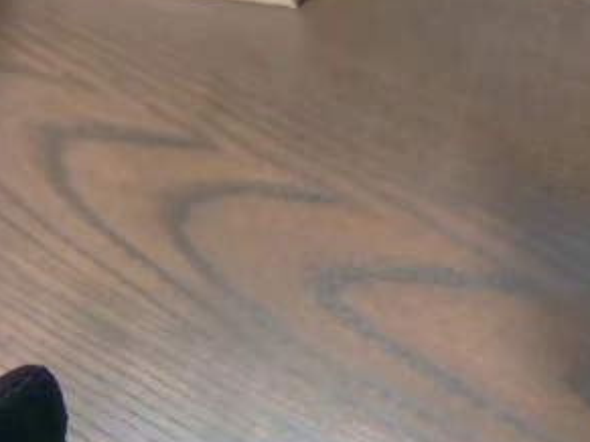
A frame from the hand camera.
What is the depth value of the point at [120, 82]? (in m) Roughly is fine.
0.42 m
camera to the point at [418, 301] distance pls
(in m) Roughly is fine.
0.33 m
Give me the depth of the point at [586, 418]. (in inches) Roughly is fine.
12 in
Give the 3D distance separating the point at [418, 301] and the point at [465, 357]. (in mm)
36 mm
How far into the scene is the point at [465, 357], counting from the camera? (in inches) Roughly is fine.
13 in
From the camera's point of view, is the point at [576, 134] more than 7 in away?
yes
